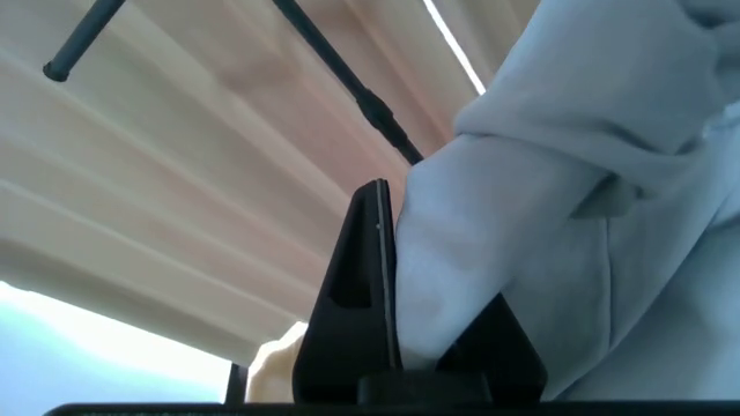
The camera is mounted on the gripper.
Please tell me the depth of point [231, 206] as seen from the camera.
941 mm.

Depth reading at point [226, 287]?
1247 mm.

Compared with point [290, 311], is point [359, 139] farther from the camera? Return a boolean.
False

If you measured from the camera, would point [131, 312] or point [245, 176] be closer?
Point [245, 176].

